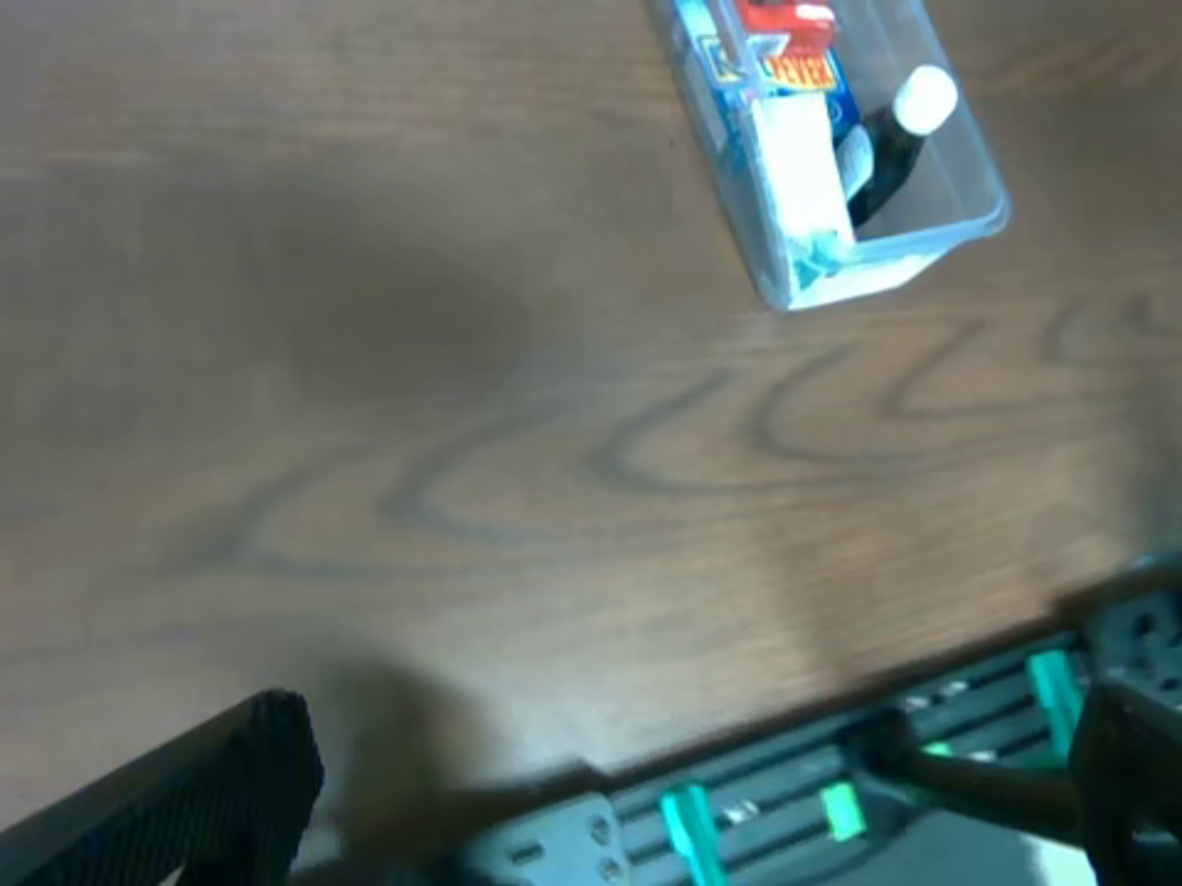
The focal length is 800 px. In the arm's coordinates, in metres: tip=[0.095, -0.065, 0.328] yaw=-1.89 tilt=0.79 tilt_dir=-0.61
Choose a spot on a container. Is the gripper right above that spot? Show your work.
Container: pixel (902, 242)
Where the gripper would land: (488, 693)
Offset right in the image ~ 0.199 m
Offset up in the image ~ 0.237 m
Image right, in the arm's axes = (cos(yaw), sin(yaw)) = (cos(-1.89), sin(-1.89)) = (-0.314, -0.949)
Image up, in the arm's axes = (-sin(yaw), cos(yaw)) = (0.949, -0.314)
Move = offset right * image right + offset up * image up = 0.199 * (-0.314, -0.949) + 0.237 * (0.949, -0.314) = (0.162, -0.263) m
Target = tip + move = (0.095, -0.065) + (0.162, -0.263) = (0.257, -0.328) m
Distance to move = sqrt(0.162**2 + (-0.263)**2) = 0.309 m
Lined up (within 0.02 m)? 0.309 >= 0.02, so no
